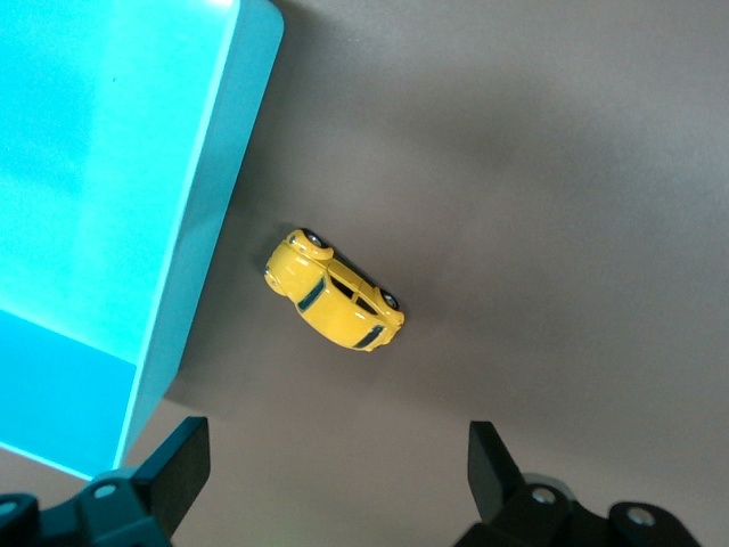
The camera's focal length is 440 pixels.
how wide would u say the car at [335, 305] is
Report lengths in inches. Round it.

2 in

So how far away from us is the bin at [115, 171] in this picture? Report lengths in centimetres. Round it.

30 cm

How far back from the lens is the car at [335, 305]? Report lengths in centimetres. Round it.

30 cm

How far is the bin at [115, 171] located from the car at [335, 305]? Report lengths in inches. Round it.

7 in

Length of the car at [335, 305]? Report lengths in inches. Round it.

4 in

